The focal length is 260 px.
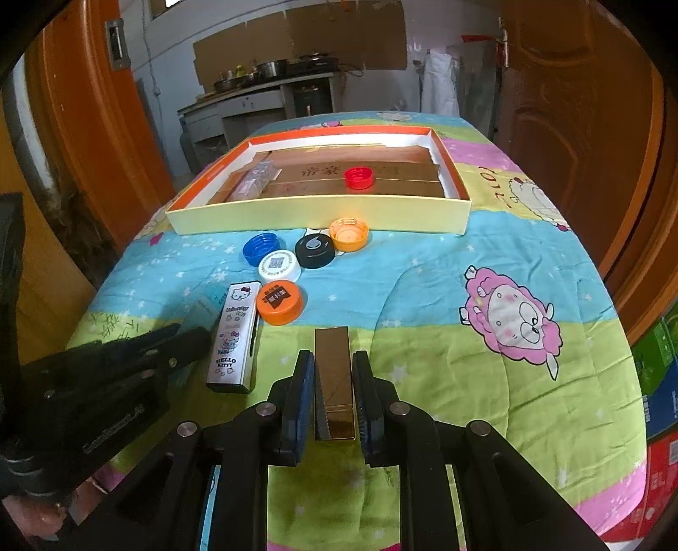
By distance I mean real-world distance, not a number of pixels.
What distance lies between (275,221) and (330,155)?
17.6cm

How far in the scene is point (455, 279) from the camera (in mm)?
170

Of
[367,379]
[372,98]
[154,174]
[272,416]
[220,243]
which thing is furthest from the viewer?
[372,98]

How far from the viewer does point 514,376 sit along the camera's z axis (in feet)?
0.389

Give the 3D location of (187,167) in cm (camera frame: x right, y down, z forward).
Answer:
(-159.8, -132.8, 229.2)

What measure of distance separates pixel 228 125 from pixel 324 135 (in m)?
1.746

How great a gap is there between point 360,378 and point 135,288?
0.782 ft

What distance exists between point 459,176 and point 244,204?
0.643 ft

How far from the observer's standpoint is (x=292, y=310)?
0.522ft

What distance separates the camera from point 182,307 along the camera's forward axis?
0.185m

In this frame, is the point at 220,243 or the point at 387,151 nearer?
the point at 220,243

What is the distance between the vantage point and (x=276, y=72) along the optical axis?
1.278 metres

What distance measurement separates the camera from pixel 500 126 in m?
0.802

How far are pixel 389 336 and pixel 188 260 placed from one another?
194 millimetres

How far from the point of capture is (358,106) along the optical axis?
5.552 ft

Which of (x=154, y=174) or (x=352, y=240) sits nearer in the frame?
(x=352, y=240)

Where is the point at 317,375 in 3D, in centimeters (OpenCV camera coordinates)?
(-0.8, 3.8, 11.1)

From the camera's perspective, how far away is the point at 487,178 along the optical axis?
0.269m

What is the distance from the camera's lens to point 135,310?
0.615 feet

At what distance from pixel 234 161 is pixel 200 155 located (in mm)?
1954

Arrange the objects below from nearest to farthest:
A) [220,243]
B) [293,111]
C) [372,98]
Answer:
[220,243], [293,111], [372,98]

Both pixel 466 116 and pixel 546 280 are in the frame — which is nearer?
pixel 546 280

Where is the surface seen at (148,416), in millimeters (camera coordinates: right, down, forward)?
(-73, 49, 74)
